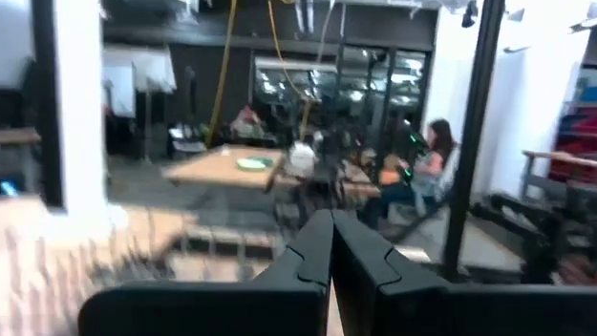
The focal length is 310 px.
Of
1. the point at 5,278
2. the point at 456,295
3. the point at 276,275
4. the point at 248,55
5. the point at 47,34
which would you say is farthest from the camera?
the point at 248,55

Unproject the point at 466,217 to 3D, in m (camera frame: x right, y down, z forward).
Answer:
(0.412, 0.121, 0.748)

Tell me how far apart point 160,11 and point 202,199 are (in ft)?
9.358

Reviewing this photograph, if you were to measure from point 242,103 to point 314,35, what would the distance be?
1359 millimetres

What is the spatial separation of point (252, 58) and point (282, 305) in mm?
4606

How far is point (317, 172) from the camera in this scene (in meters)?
0.713

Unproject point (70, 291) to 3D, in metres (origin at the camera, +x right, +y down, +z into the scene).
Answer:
(-0.447, 0.242, 0.601)

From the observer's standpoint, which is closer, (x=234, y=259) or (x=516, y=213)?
(x=234, y=259)

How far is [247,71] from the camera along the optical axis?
4.364 metres

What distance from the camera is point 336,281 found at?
9.0cm

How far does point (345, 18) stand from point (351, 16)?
7.6cm

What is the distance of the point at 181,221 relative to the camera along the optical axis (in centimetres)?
97.7

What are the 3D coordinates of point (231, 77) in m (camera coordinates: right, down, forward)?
(-0.948, -1.279, 4.401)

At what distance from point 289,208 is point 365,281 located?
24.83 inches

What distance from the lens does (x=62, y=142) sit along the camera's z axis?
0.914 metres

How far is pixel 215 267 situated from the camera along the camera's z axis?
733 mm

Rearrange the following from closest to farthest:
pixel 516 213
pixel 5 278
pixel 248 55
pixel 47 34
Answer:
1. pixel 5 278
2. pixel 47 34
3. pixel 516 213
4. pixel 248 55

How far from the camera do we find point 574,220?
2.507 ft

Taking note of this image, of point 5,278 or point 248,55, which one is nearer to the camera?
point 5,278

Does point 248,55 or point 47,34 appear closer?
point 47,34

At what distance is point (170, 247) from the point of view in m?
0.812

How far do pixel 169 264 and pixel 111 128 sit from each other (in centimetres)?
454.0

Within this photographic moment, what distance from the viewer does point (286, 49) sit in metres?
4.256
